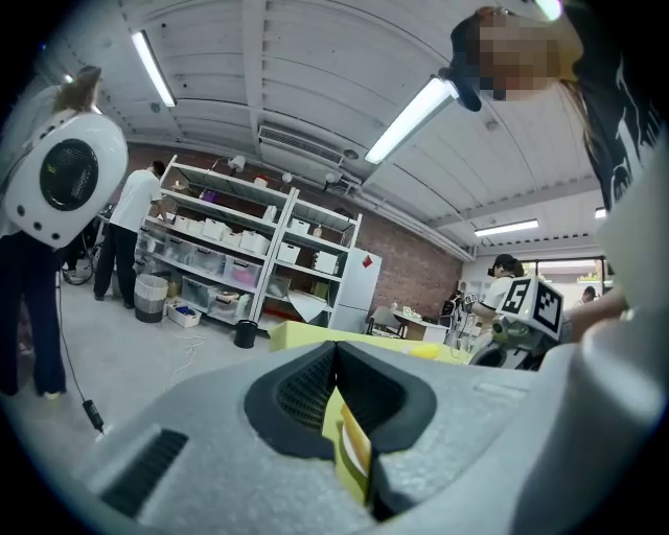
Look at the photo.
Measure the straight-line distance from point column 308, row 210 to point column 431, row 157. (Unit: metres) 1.91
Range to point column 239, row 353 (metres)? 1.36
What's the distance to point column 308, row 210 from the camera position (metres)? 2.21
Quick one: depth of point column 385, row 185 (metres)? 2.71
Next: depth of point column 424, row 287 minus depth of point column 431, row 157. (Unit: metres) 1.82
